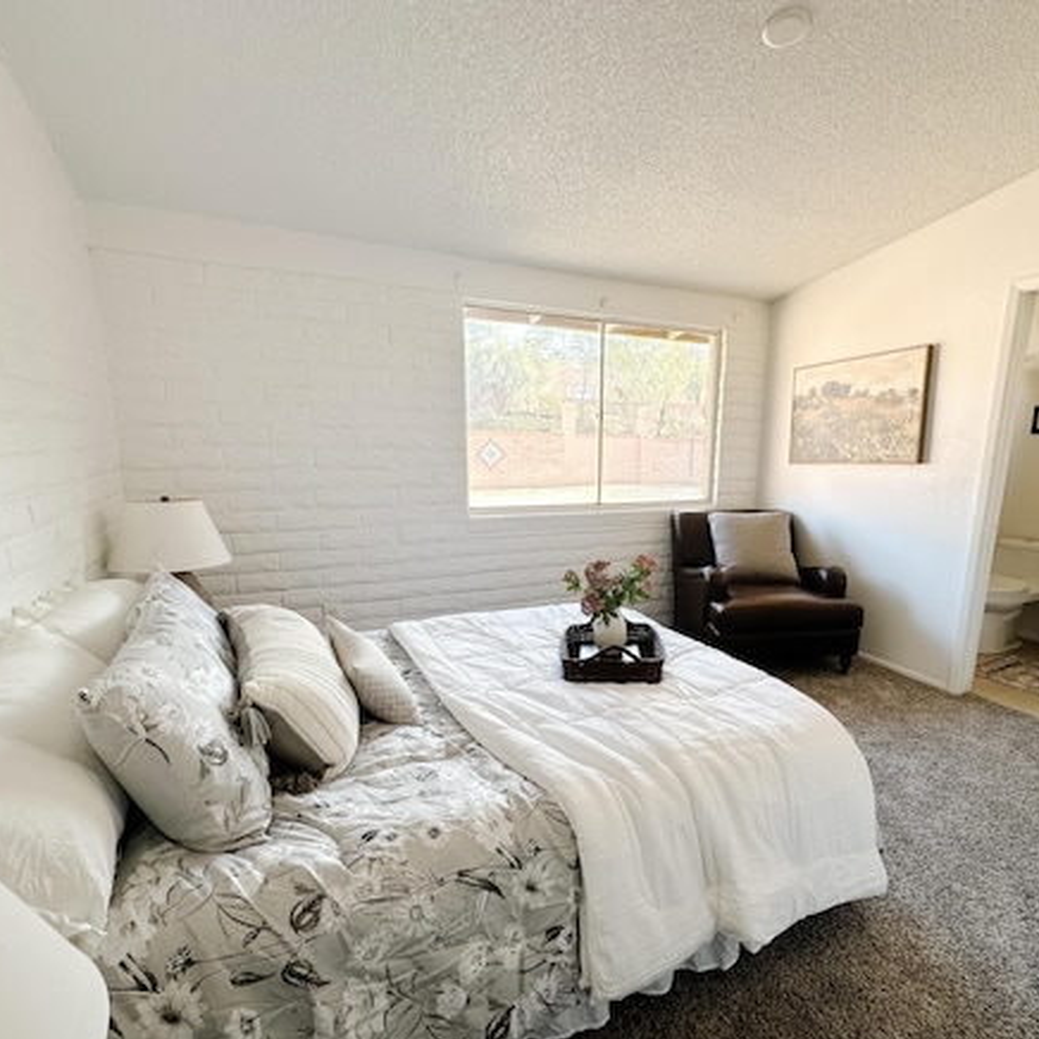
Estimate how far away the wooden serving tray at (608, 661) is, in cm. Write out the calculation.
Edges: (560, 654), (664, 654)
Physical size ≈ 32.0 cm
Apparent size = 664 - 560 = 104 px
Focal length ≈ 580 px
Depth = focal length · physical size / apparent size = 580 · 32.0 / 104 = 178.5 cm
